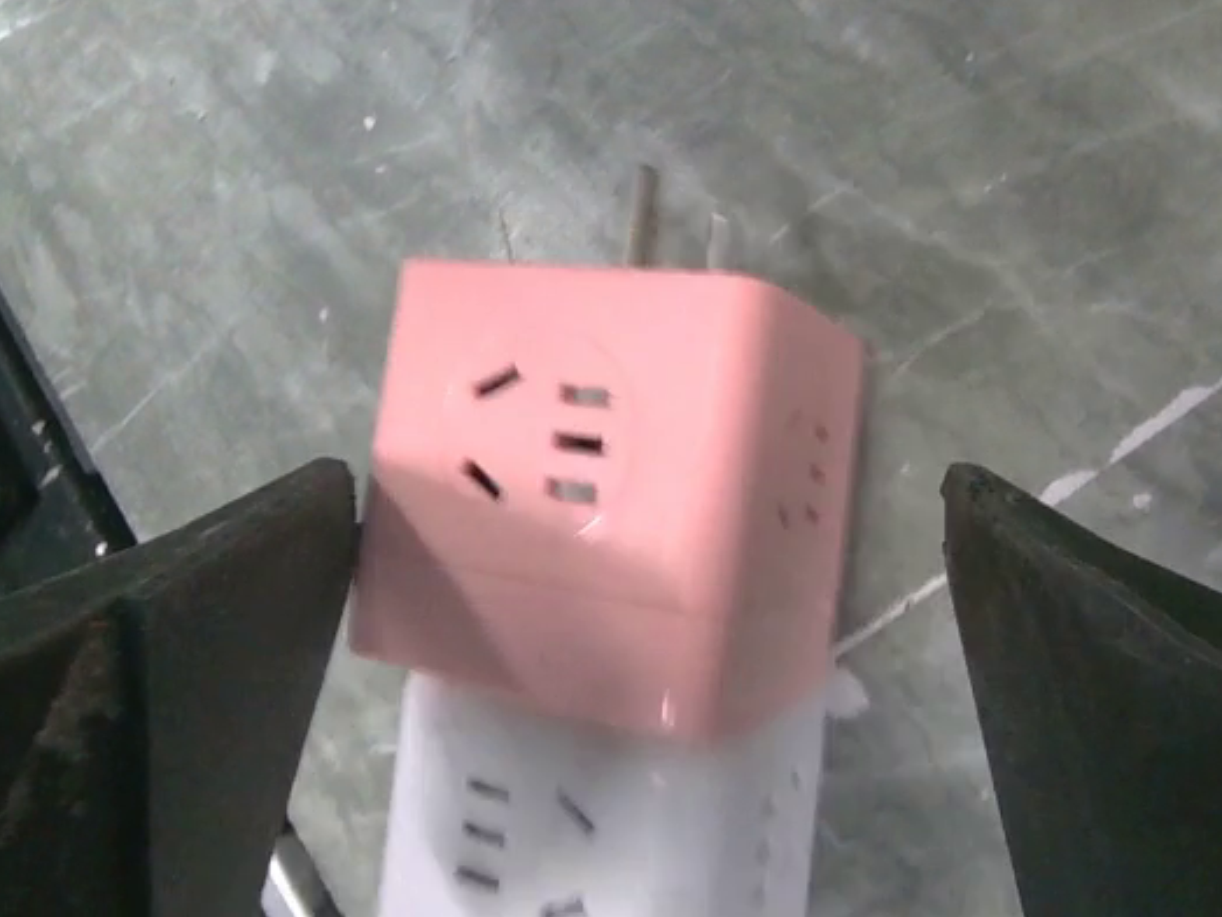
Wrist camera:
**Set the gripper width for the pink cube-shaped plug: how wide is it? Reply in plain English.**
75 mm or so.

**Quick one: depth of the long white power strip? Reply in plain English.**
141 mm, roughly.

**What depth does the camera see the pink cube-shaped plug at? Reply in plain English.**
Roughly 135 mm from the viewpoint.

